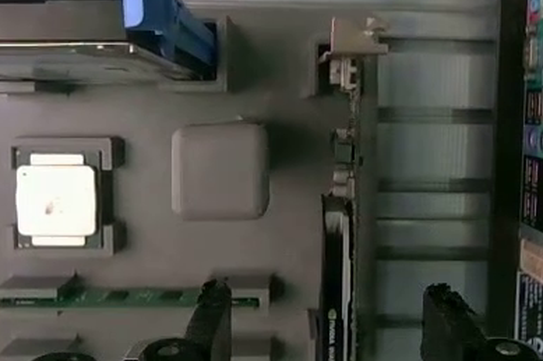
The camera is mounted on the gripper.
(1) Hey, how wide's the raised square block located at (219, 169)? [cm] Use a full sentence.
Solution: Side to side, the width of the raised square block located at (219, 169) is about 2.9 centimeters.
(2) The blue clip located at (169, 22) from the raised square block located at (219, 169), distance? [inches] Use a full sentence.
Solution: Taking depth into account, the blue clip located at (169, 22) and the raised square block located at (219, 169) are 1.8 inches apart.
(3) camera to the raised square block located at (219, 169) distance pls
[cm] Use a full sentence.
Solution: Looking through the camera, the raised square block located at (219, 169) is about 16.6 centimeters away.
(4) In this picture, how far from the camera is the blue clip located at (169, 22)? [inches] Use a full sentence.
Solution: The blue clip located at (169, 22) appears at a camera distance of 6.4 inches.
